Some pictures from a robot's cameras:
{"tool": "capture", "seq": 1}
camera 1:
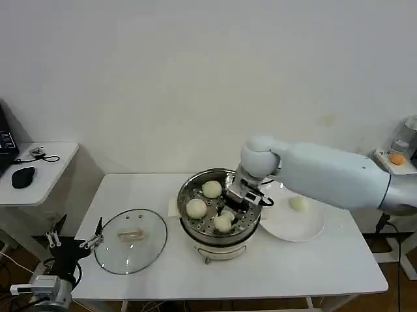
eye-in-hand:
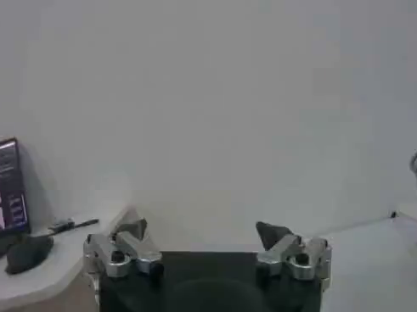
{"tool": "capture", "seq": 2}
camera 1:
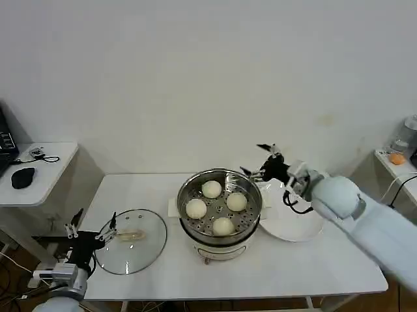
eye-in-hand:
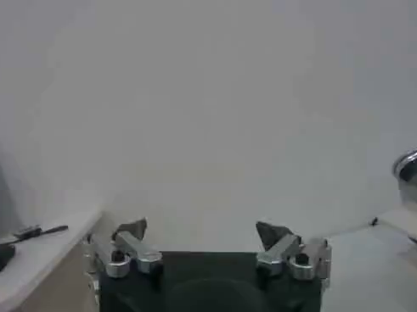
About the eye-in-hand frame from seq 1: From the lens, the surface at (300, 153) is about 68 cm away.
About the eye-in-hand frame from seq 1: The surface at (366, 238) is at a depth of 64 cm.
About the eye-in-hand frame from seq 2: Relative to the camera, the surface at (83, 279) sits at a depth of 69 cm.
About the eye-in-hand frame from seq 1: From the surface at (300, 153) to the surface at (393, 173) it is 23 cm.
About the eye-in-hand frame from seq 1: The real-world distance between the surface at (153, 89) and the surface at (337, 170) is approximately 48 cm.
